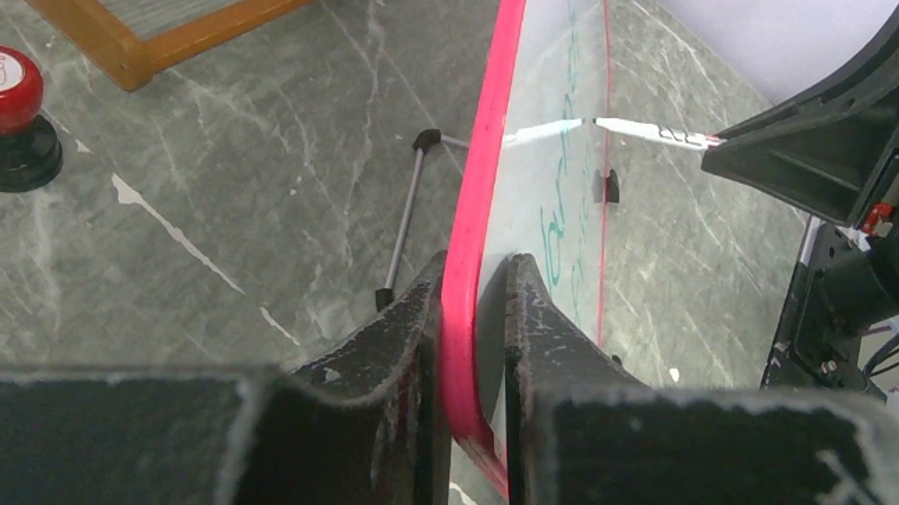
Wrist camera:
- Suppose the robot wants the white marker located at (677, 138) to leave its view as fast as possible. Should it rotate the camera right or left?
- Left
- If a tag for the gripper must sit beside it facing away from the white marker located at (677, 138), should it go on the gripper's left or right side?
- Left
